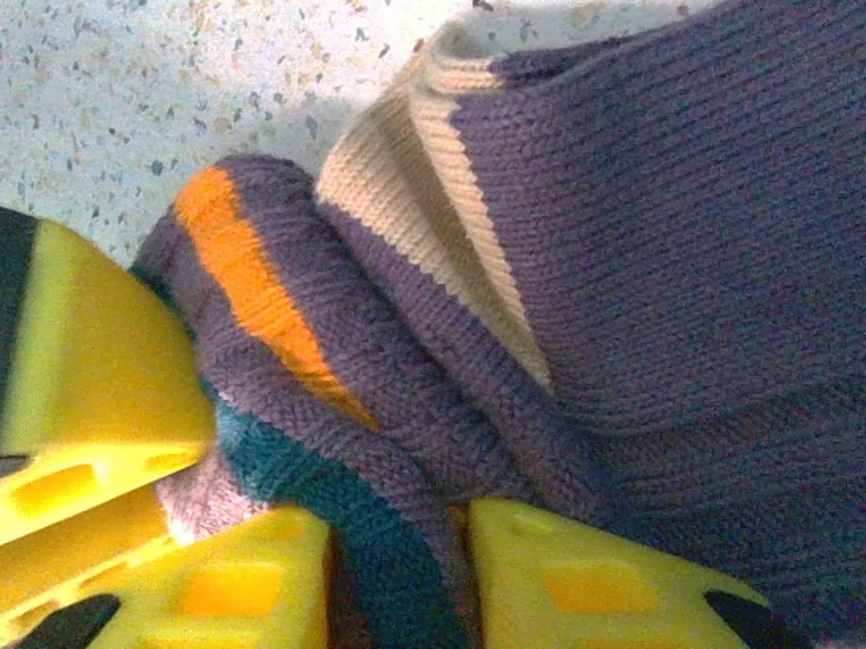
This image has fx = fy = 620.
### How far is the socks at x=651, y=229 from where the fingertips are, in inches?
2.2 in.

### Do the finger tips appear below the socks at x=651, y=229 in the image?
Yes.

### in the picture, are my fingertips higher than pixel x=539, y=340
No.

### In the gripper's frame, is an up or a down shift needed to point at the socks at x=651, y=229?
Up.

